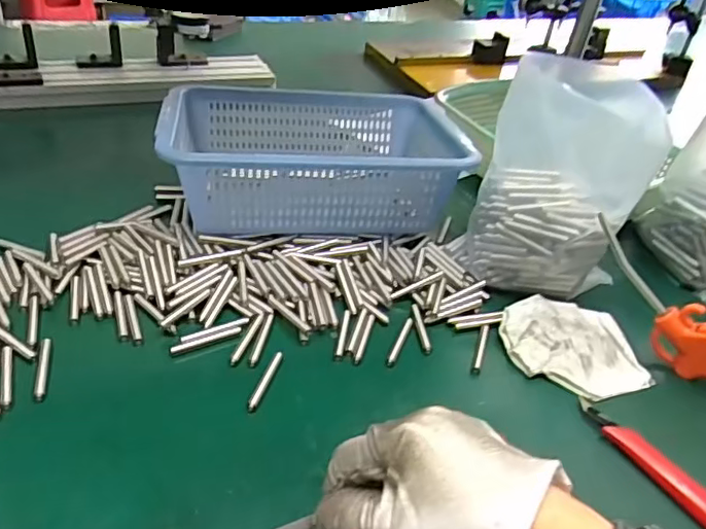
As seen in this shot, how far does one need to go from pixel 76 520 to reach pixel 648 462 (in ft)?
1.26

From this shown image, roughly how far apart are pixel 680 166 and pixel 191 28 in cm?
69.2

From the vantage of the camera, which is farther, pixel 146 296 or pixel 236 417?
pixel 146 296

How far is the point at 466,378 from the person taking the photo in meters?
0.50

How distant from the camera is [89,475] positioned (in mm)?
395

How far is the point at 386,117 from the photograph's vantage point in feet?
2.51

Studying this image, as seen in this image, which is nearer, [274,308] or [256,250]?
[274,308]

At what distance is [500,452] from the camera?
287mm

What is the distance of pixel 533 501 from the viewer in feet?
0.86

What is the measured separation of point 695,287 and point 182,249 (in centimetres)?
52.2

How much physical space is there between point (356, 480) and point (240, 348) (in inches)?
8.43

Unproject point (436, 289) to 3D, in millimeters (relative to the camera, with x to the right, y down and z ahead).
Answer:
(79, 24, 576)

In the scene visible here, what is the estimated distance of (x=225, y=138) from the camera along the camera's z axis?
2.412ft

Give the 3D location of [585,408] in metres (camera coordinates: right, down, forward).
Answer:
(0.181, 0.112, 0.479)

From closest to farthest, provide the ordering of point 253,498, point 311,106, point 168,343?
point 253,498
point 168,343
point 311,106

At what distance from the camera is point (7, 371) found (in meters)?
0.45

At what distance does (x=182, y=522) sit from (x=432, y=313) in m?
0.27

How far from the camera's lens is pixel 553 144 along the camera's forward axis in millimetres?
552

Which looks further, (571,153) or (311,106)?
(311,106)

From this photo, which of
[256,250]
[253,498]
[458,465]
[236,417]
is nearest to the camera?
[458,465]

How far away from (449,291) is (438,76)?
0.63 meters

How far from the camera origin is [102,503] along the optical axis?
14.96 inches

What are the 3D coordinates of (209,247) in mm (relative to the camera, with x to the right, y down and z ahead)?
(-138, -16, 591)
